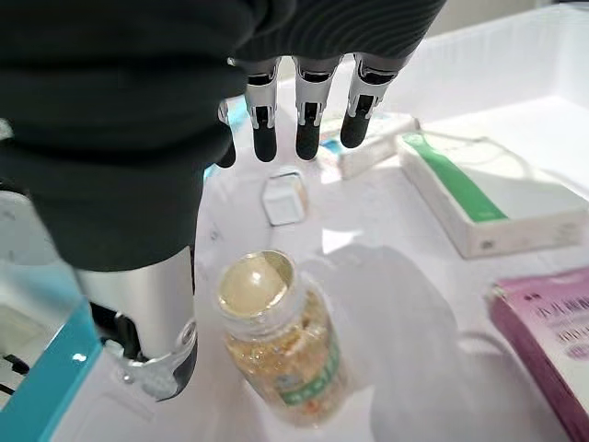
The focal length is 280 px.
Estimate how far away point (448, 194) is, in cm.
24.4
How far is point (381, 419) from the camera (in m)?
0.166
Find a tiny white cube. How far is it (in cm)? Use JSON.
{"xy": [282, 198], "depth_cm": 32.8}
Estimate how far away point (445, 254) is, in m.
0.234
